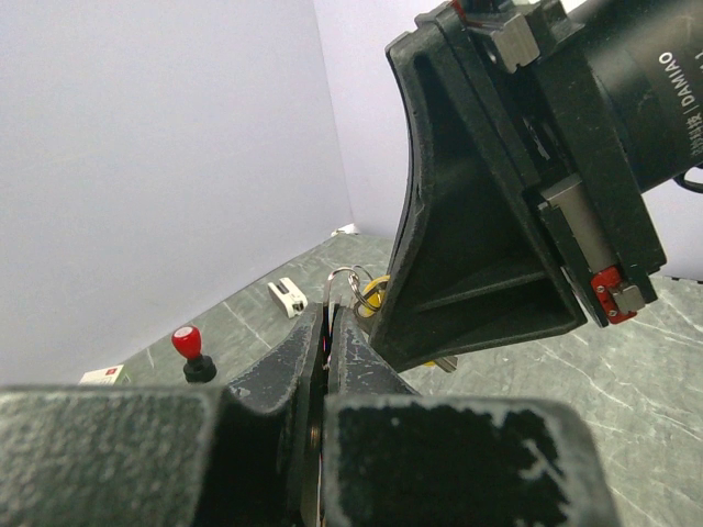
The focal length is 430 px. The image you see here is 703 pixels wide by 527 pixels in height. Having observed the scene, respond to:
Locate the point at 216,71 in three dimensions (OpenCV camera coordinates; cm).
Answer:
(-22.3, -32.6, 71.5)

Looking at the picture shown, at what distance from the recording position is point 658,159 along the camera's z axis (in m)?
0.11

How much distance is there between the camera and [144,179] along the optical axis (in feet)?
2.18

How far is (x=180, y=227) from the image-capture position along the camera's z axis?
724 millimetres

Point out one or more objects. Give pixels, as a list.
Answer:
- keyring (352,282)

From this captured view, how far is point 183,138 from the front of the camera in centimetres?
69.7

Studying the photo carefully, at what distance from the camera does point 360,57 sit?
82.1 cm

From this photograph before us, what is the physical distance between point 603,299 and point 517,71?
0.07 metres

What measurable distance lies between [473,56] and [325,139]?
85.9 centimetres

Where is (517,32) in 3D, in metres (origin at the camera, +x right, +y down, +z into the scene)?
(0.033, -0.046, 0.084)

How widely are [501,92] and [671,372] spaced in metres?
0.48

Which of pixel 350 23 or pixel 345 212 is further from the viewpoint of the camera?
pixel 345 212

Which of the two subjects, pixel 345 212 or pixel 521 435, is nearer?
pixel 521 435

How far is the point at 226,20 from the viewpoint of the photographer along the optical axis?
70.9 centimetres

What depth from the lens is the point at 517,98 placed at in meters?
0.11

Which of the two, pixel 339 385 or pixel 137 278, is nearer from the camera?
pixel 339 385

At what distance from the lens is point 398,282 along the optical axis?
0.477 feet

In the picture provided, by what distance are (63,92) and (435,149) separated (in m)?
0.63
